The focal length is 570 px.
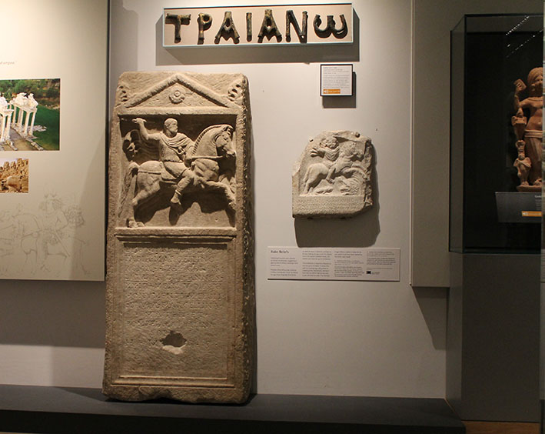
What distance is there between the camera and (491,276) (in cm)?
329

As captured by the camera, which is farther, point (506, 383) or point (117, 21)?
point (117, 21)

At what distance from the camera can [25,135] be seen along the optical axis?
3828 mm

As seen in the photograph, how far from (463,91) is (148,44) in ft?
6.87

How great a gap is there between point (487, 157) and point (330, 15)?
4.57 ft

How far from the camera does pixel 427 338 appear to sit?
12.2 feet

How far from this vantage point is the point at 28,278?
382 centimetres

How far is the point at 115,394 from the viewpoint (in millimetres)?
3584

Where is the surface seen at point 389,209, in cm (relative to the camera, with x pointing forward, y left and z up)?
(375, -77, 5)

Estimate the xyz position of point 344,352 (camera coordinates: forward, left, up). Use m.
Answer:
(3.76, -0.48, -0.90)

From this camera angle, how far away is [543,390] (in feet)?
5.09

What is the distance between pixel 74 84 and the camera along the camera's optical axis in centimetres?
379

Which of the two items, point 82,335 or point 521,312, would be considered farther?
point 82,335

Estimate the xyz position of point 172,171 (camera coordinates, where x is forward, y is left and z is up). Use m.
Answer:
(3.63, 0.64, 0.29)

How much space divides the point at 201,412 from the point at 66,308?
1.25 meters

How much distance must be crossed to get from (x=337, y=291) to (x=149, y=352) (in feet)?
4.19

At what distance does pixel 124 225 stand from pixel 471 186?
2145 mm

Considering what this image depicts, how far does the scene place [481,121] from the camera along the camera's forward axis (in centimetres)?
328

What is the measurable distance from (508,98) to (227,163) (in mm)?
1729

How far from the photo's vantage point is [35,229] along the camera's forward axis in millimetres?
3824
